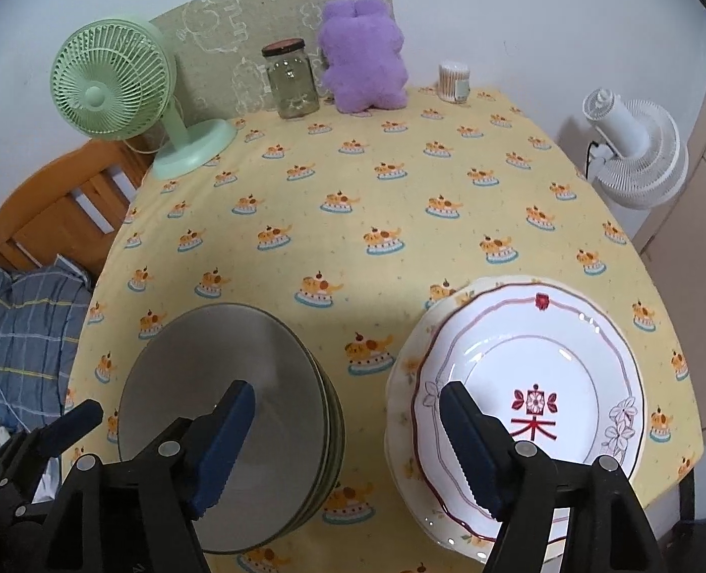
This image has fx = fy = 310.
Could you work out the distance between pixel 339,563 and pixel 220,336?
[a] 0.11 meters
[b] 0.18 meters

[b] 0.18 meters

From this vantage point, how far off is pixel 411,373?
[a] 0.11 meters
[b] 0.19 meters
[c] 0.33 meters
[d] 0.06 meters

[b] 0.19 meters

Tell me how far into the scene pixel 438,180 sits, measured from the camera.
[a] 1.01 meters
[b] 1.71 meters
[c] 0.35 meters
[d] 0.59 meters

[c] 0.35 meters

Which is closer: pixel 494,485, pixel 492,283?
[a] pixel 494,485
[b] pixel 492,283

[a] pixel 494,485

